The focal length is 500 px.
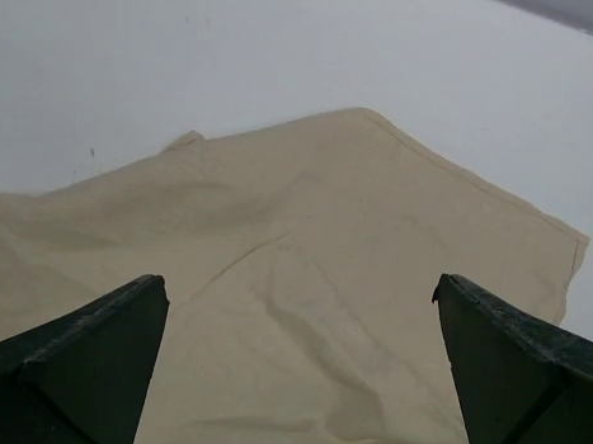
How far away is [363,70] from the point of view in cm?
48.8

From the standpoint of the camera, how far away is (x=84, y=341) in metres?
0.10

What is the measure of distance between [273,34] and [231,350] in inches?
11.82

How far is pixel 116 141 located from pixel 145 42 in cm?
10.2

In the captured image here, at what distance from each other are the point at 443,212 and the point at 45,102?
369 mm

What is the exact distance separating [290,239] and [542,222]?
0.25 m

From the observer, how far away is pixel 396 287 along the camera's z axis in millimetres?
433

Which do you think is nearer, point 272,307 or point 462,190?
point 272,307

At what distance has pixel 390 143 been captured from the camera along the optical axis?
469 mm

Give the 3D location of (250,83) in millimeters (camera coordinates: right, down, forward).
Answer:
(-42, -130, 470)

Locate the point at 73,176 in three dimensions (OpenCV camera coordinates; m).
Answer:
(-0.188, -0.038, 0.428)

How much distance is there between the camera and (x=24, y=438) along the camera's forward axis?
0.08 metres

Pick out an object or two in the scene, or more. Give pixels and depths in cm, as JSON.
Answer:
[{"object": "napkin", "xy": [293, 249], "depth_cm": 43.0}]

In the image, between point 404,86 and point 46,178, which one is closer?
point 46,178

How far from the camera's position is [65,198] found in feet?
1.38

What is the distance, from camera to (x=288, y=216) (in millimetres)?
438

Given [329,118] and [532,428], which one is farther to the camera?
[329,118]

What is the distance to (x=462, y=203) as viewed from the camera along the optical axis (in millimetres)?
462
